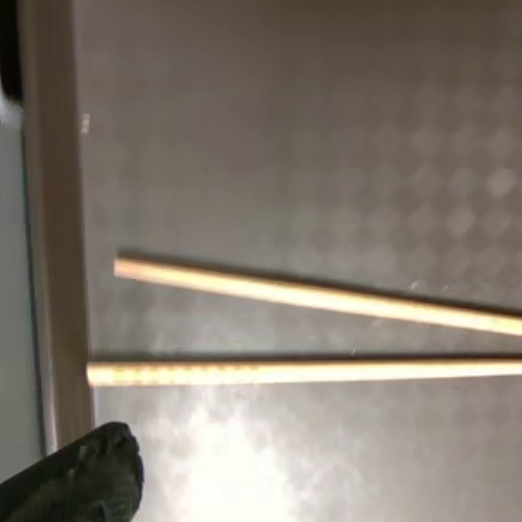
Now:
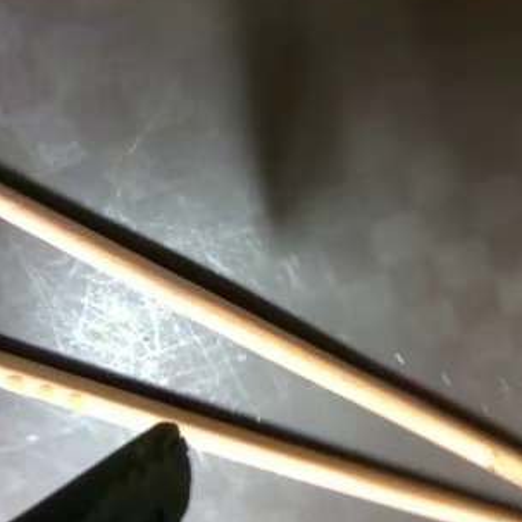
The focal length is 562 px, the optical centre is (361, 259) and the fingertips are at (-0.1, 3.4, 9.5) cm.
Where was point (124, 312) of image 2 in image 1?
[259, 315]
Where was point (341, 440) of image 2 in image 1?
[399, 346]
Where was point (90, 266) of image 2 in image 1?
[236, 296]
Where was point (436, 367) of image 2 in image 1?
[435, 281]
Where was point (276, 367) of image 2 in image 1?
[347, 316]
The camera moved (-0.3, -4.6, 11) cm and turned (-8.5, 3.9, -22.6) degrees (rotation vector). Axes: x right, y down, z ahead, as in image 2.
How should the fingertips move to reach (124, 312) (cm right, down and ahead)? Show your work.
Same point in image 1: (259, 315)
Lens distortion: small
Without the rotation = (259, 315) rotated by (8.5, -3.9, 22.6) degrees = (222, 182)
Shift in y = 182 - 312 = -130 px
Pixels from centre = 182 - 259 = -77 px
Depth = (focal length * move down - pixels from centre * move ahead) / shift = (562 * (-4.6) - (-77) * 11) / (-130) = (-2585.2 - (-847)) / (-130) = -1738.2 / (-130) = 13.4 cm
Right of the camera = (x - centre x) * depth / focal length = (124 - 361) * 13.4 / 562 = -5.7 cm
Down from the camera = (y - centre y) * depth / focal length = (312 - 259) * 13.4 / 562 = 1.3 cm
From the fingertips = (right, down, depth) - fingertips = (-5.7, 1.3, 13.4) - (-0.1, 3.4, 9.5) = (-5.6, -2.1, 3.9) cm
If I closed now, would that point be between the fingertips? no
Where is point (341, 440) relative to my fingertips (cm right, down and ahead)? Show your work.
Same point in image 1: (399, 346)
Lens distortion: small
Without the rotation = (399, 346) rotated by (8.5, -3.9, 22.6) degrees = (342, 264)
Shift in y = 264 - 440 = -176 px
Pixels from centre = 264 - 259 = 5 px
Depth = (focal length * move down - pixels from centre * move ahead) / shift = (562 * (-4.6) - 5 * 11) / (-176) = (-2585.2 - 55) / (-176) = -2640.2 / (-176) = 15.0 cm
Right of the camera = (x - centre x) * depth / focal length = (341 - 361) * 15.0 / 562 = -0.5 cm
Down from the camera = (y - centre y) * depth / focal length = (440 - 259) * 15.0 / 562 = 4.8 cm
From the fingertips = (right, down, depth) - fingertips = (-0.5, 4.8, 15.0) - (-0.1, 3.4, 9.5) = (-0.4, 1.4, 5.5) cm
If I closed now, would that point be between the fingertips? no
